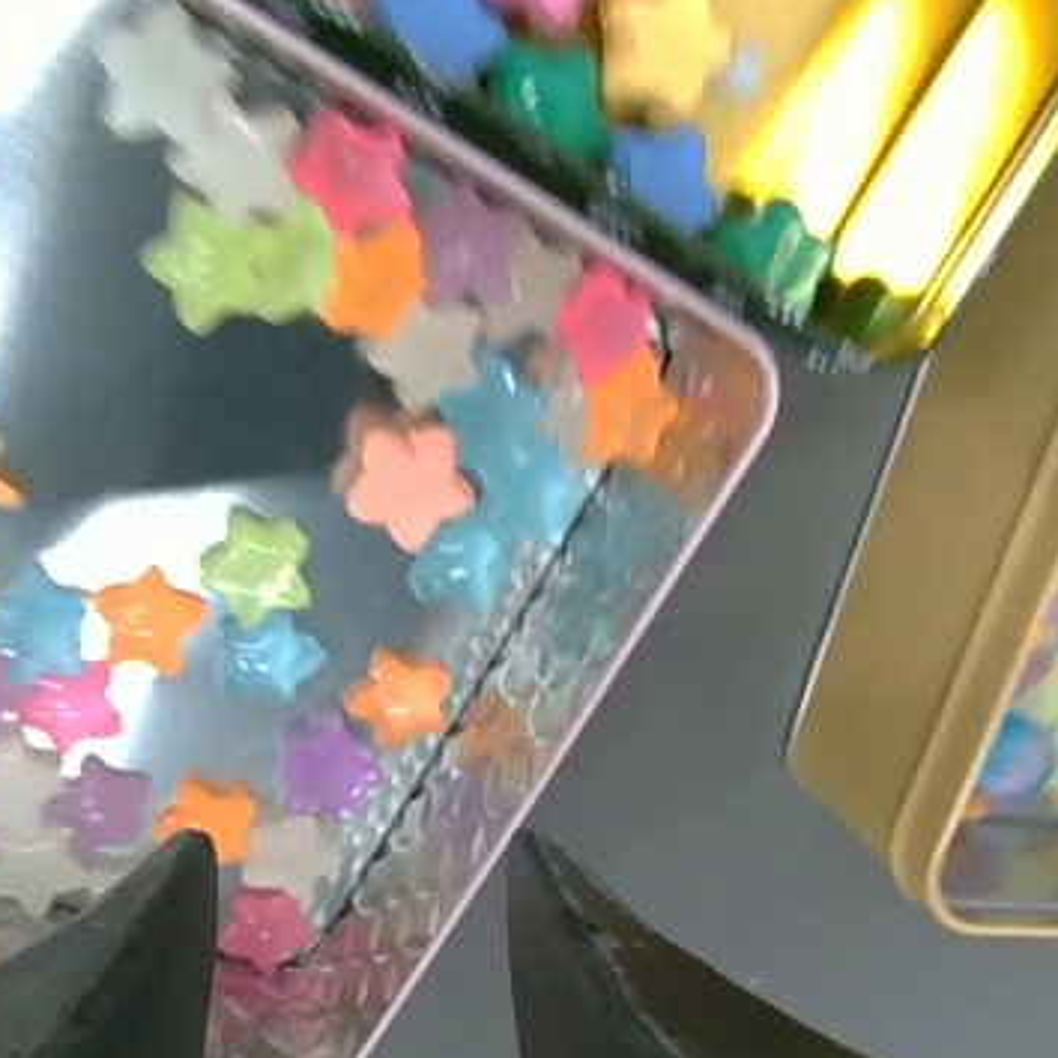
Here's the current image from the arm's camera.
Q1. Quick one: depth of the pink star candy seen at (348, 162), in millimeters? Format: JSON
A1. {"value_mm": 203}

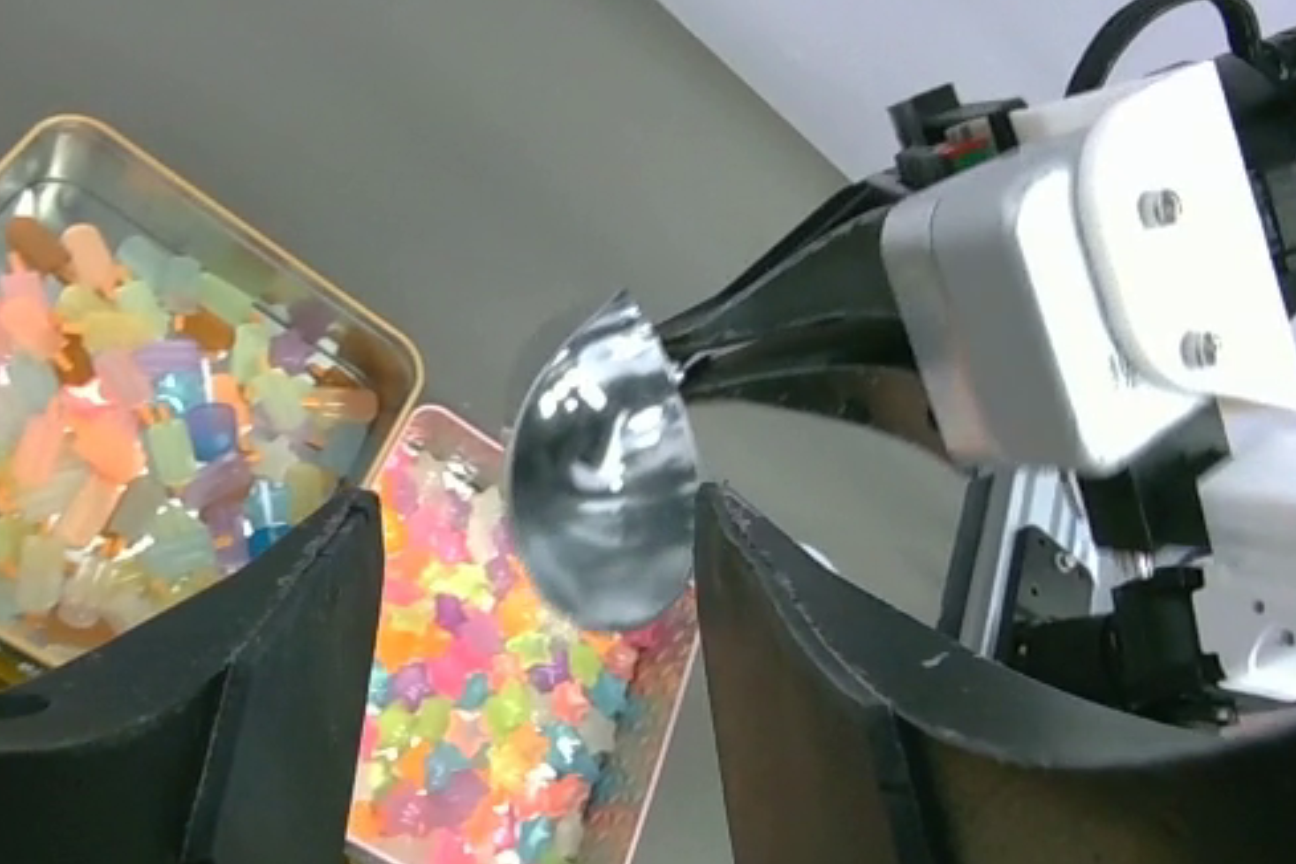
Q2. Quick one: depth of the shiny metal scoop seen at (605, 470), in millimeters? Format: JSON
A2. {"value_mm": 240}

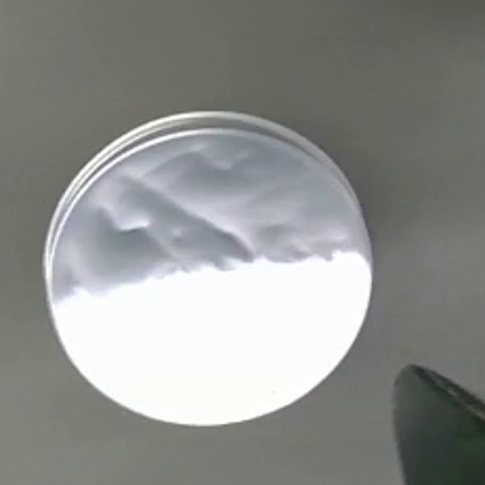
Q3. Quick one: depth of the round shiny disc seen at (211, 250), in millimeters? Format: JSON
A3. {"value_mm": 214}

